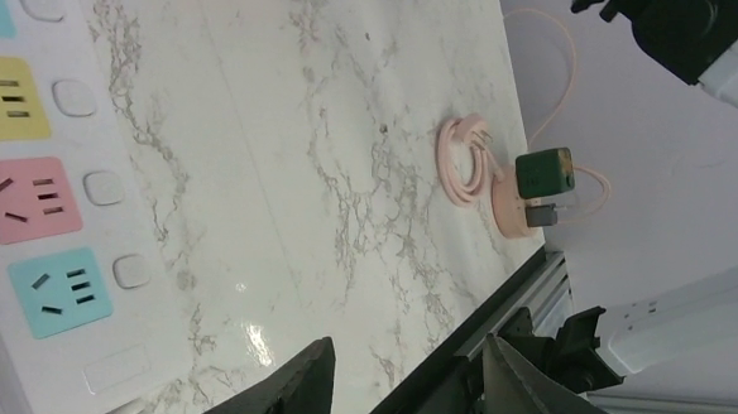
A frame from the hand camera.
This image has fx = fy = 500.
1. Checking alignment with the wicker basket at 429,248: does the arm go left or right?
The camera can't see the wicker basket from here.
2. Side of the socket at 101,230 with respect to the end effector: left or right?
To reach the socket at 101,230, the hand has to go left.
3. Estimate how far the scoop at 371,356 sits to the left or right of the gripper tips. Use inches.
No scoop in view, so I can't say.
